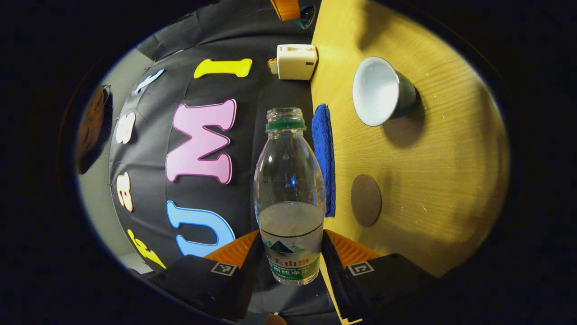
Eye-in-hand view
Let me know the depth of the surface at (347, 111). Use centimetres.
25.9 centimeters or so.
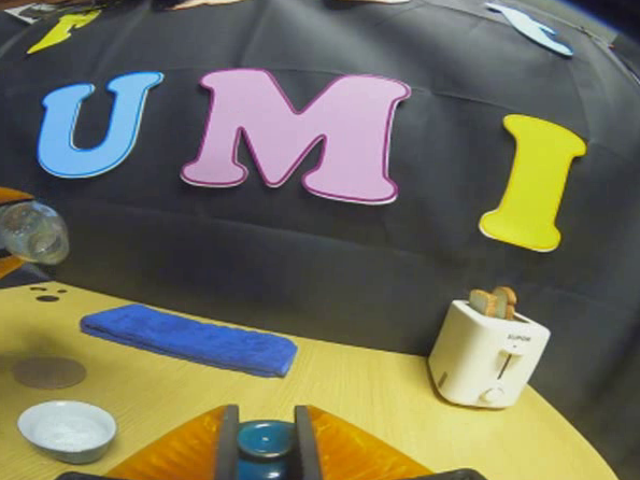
Let me know the depth of the surface at (412, 477). Use centimetres.
6.7 centimeters or so.
